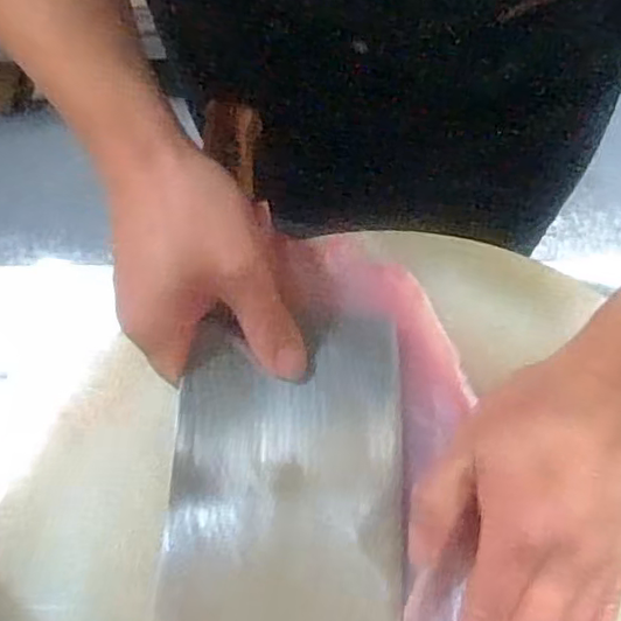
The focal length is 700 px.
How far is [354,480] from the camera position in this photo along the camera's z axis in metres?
0.342

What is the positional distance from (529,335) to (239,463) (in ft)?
0.584

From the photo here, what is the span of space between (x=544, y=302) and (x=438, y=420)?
0.323ft

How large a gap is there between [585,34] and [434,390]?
241 millimetres

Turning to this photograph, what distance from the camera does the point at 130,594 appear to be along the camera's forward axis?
35.4 centimetres

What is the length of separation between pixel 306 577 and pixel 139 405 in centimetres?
13.4

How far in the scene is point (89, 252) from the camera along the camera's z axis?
4.611 feet

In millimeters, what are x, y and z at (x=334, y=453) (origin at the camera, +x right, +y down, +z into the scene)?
(13, 71, 347)

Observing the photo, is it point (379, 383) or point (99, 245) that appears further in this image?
point (99, 245)

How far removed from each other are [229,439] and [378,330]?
0.097m

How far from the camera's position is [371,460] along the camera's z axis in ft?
1.135

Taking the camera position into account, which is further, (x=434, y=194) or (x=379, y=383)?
(x=434, y=194)

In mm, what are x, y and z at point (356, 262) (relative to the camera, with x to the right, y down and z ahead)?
(28, -28, 409)

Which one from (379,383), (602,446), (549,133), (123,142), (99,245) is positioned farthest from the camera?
(99,245)

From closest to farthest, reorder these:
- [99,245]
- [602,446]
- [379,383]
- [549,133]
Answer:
1. [602,446]
2. [379,383]
3. [549,133]
4. [99,245]

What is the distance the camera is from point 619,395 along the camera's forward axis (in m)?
0.294

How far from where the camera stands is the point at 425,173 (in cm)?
47.8

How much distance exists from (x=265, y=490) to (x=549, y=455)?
13.1 cm

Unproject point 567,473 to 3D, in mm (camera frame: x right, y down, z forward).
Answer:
(109, 69, 289)

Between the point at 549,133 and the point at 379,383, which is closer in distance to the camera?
the point at 379,383

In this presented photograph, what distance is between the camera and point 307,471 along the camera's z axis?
342 mm

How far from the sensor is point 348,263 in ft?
1.335

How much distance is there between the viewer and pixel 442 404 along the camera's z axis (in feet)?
1.213
